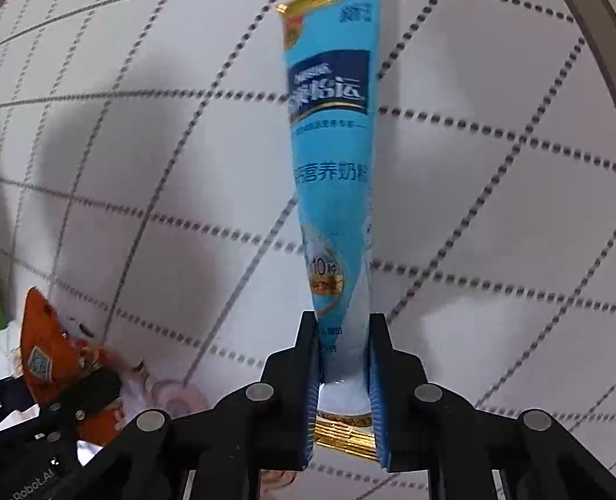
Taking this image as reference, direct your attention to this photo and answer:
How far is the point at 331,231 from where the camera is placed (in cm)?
10.2

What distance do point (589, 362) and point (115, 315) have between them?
0.24 meters

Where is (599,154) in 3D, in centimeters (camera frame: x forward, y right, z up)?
(9.7, 10.8, 3.5)

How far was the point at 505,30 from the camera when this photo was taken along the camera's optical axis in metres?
0.10

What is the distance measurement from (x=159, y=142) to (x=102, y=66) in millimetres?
64

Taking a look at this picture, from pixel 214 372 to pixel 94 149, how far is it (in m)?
0.13

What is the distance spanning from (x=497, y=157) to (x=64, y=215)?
221 millimetres

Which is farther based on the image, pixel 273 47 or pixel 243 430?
pixel 273 47

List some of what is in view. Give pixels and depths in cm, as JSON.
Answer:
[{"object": "round table", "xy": [461, 187], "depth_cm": 11.6}, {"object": "long light-blue sachet", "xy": [336, 164], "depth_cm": 9.9}]

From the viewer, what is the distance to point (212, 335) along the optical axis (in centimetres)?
15.9

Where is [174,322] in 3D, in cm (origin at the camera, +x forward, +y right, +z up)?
(16.4, -6.5, -3.6)

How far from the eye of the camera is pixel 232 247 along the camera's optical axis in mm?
146

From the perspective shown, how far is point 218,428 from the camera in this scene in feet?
0.23

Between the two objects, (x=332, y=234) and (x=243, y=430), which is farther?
(x=332, y=234)

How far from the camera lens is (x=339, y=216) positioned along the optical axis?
3.97 inches

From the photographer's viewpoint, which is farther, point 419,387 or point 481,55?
point 481,55

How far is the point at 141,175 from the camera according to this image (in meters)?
0.15

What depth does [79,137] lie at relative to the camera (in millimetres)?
160
